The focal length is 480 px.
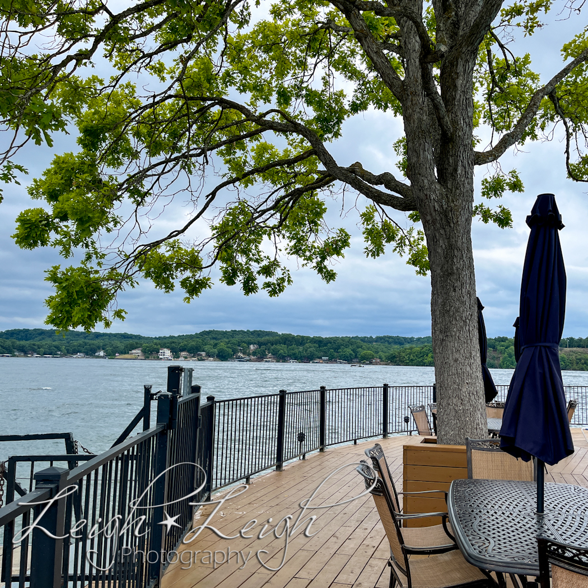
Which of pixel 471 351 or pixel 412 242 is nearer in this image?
pixel 471 351

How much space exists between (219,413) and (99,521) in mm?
3975

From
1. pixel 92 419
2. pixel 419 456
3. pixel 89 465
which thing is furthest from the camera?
pixel 92 419

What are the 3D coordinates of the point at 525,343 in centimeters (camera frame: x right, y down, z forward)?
(150, 32, 312)

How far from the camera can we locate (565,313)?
10.4ft

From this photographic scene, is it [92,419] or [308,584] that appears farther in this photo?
[92,419]

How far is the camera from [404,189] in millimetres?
6668

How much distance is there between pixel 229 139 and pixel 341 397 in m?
6.13

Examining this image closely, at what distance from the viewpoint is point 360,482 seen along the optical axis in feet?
23.9

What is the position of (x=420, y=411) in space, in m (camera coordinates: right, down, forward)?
(2.21, 2.04, 8.37)

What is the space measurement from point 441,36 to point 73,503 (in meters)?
7.00

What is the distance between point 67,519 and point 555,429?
2.63m

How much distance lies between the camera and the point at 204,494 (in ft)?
18.7

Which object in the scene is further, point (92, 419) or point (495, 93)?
point (92, 419)

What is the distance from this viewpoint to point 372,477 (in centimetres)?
260

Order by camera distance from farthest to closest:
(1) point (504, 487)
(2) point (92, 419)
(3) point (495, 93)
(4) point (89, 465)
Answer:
(2) point (92, 419), (3) point (495, 93), (1) point (504, 487), (4) point (89, 465)

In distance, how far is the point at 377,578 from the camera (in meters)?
3.90

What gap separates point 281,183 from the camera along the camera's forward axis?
35.8 ft

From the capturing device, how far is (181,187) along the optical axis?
8.65 m

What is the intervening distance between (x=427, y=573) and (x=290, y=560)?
6.13 feet

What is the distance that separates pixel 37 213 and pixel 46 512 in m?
6.96

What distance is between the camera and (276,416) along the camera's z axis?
27.0 feet

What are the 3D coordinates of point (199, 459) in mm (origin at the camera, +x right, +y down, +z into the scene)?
(-1018, 1786, 5184)
